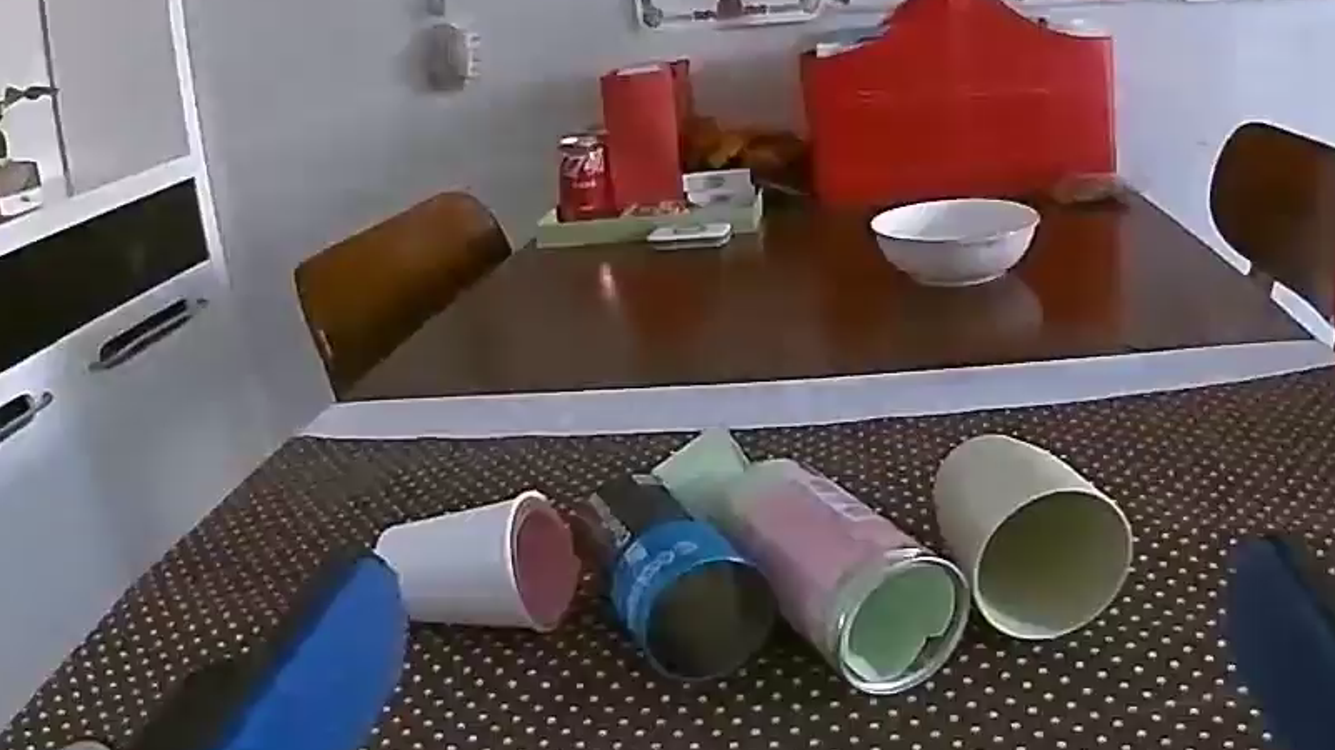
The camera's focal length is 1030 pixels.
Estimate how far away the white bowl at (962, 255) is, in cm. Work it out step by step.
Actual size ≈ 15.0 cm
Edges: (877, 242), (1030, 242)
Apparent size = 1030 − 877 = 153 px
Distance = focal length × actual size / apparent size = 1030 × 15.0 / 153 = 101.0 cm
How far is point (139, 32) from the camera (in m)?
1.515
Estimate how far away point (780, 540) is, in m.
0.475
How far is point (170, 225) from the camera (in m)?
1.494
